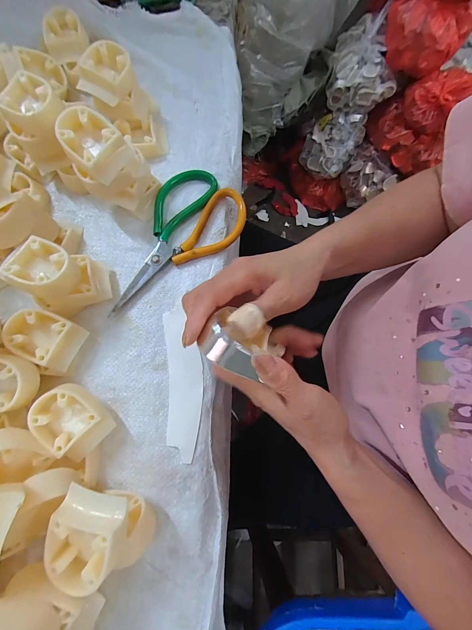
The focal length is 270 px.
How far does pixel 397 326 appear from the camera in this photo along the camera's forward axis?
9.97 inches

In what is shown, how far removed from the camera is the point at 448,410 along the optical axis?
0.605 feet

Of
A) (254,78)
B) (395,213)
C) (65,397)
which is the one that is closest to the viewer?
(65,397)

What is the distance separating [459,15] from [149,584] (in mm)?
1360

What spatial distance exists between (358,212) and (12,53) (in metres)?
0.432

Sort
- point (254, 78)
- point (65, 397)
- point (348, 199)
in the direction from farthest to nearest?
point (348, 199), point (254, 78), point (65, 397)

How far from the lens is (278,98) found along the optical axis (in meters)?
0.872

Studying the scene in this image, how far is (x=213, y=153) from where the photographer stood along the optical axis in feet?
1.115

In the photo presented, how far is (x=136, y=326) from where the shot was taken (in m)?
0.284

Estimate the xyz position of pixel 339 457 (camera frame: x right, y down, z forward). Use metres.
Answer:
(0.075, 0.104, 0.198)

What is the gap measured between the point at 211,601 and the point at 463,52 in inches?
54.82

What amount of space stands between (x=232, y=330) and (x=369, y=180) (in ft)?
3.447

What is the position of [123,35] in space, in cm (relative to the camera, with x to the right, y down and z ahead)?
(-15.1, -37.0, 36.3)

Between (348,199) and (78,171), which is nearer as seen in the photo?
(78,171)

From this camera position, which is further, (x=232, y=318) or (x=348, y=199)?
(x=348, y=199)

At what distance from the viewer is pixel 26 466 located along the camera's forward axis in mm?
214

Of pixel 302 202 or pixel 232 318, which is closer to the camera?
pixel 232 318

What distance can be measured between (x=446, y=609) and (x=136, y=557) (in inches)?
8.84

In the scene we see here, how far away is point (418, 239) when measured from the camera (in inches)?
11.29

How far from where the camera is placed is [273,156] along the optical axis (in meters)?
1.118

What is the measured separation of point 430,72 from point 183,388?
3.729 feet

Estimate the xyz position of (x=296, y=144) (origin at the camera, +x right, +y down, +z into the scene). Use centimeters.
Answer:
(23.6, -66.9, 108.1)

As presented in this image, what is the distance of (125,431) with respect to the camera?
0.259 metres
